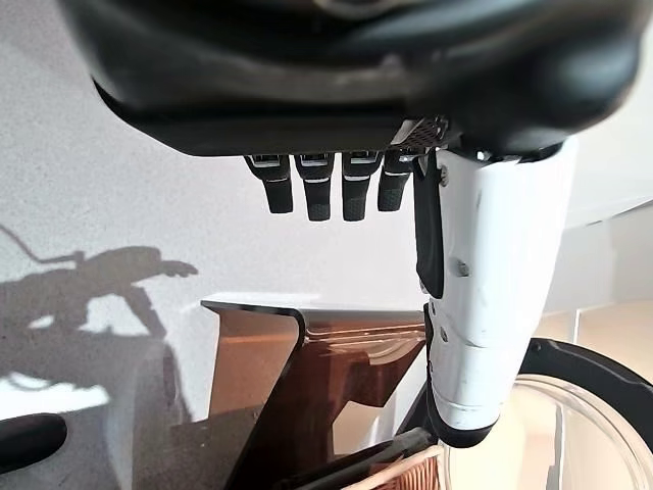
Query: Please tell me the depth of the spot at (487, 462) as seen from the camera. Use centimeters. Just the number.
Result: 50.4
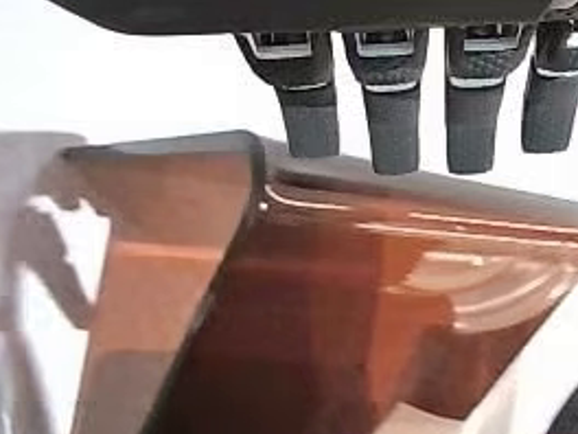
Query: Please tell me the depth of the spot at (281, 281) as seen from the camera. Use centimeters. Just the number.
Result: 36.4
